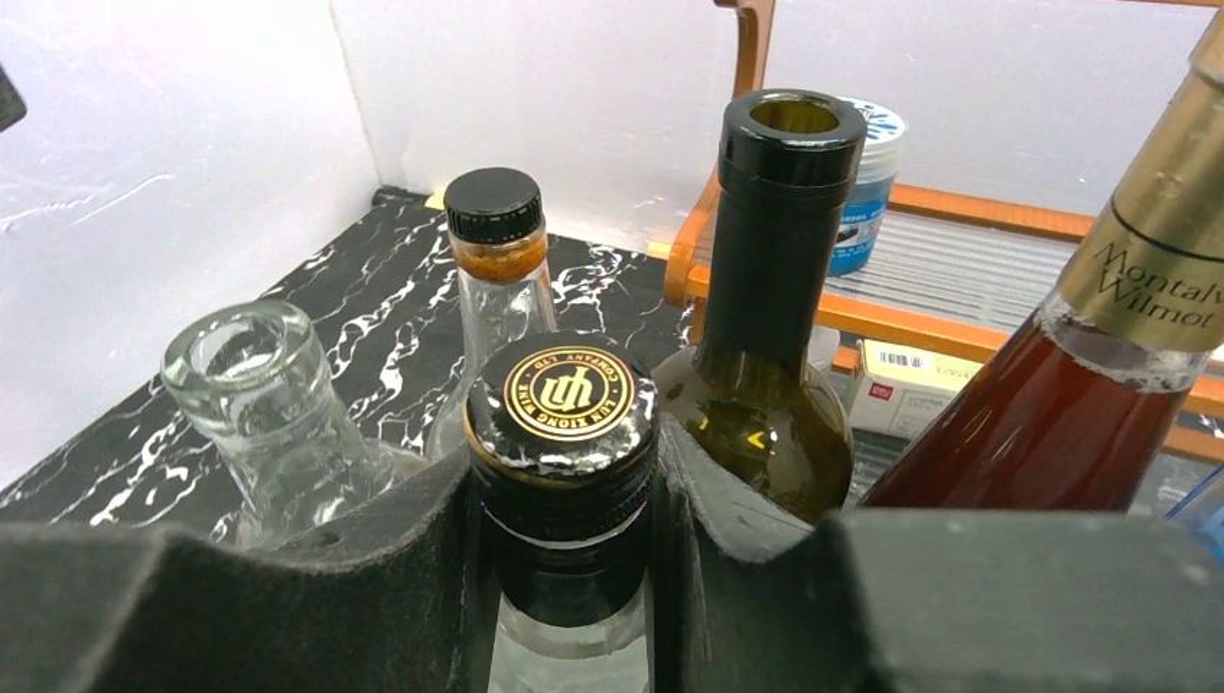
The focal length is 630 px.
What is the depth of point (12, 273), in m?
0.418
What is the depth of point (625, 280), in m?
0.573
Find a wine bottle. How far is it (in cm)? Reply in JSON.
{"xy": [749, 397], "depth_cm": 16.8}
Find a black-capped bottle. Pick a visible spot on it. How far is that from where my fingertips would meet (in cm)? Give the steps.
Where the fingertips would meet: pixel (580, 427), depth ≈ 14.9 cm
Black-capped bottle: pixel (563, 400), depth ≈ 9.5 cm
Ahead = object depth - fingertip depth = 9.5 - 14.9 = -5.4 cm
Right of the fingertips ≈ 0.0 cm
Down from the fingertips ≈ -1.0 cm
Distance = √(ahead² + right² + down²) = √((-5.4)² + 0.0² + (-1.0)²) = 5.5 cm
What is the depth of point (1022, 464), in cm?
14.9
